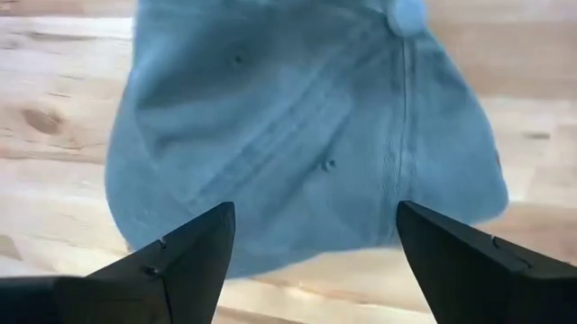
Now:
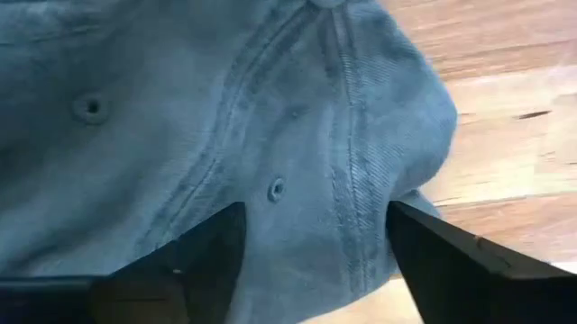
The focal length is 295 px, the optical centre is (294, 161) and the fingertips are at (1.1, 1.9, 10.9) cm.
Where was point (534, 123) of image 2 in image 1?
[537, 144]
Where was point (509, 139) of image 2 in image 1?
[516, 153]
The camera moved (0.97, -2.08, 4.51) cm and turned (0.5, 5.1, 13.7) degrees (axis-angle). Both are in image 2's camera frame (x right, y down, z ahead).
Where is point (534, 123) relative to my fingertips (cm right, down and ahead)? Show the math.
Same point in image 1: (537, 144)
Lens distortion: small
With the camera's turn undone = (537, 144) rotated by (-0.5, -5.1, -13.7) degrees = (486, 97)
Parallax in x = 486 - 534 = -48 px
Pixels from centre = 486 - 294 = 192 px
Depth = (focal length * move right - pixels from centre * move ahead) / parallax = (295 * 0.97 - 192 * 4.51) / (-48) = (286.15 - 865.92) / (-48) = -579.77 / (-48) = 12.1 cm
Right of the camera ≈ 10.0 cm
Down from the camera ≈ -1.6 cm
From the fingertips = (right, down, depth) - fingertips = (10.0, -1.6, 12.1) - (1.1, 1.9, 10.9) = (8.9, -3.5, 1.2) cm
Between the fingers? no
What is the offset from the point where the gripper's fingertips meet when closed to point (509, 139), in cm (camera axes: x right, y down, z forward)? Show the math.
Same point in image 1: (516, 153)
Lens distortion: small
With the camera's turn undone = (516, 153) rotated by (-0.5, -5.1, -13.7) degrees = (470, 110)
Parallax in x = 470 - 509 = -39 px
Pixels from centre = 470 - 294 = 176 px
Depth = (focal length * move right - pixels from centre * move ahead) / parallax = (295 * 0.97 - 176 * 4.51) / (-39) = (286.15 - 793.76) / (-39) = -507.61 / (-39) = 13.0 cm
Right of the camera = (x - centre x) * depth / focal length = (509 - 294) * 13.0 / 295 = 9.5 cm
Down from the camera = (y - centre y) * depth / focal length = (139 - 161) * 13.0 / 295 = -1.0 cm
From the fingertips = (right, down, depth) - fingertips = (9.5, -1.0, 13.0) - (1.1, 1.9, 10.9) = (8.4, -2.9, 2.1) cm
Between the fingers? no
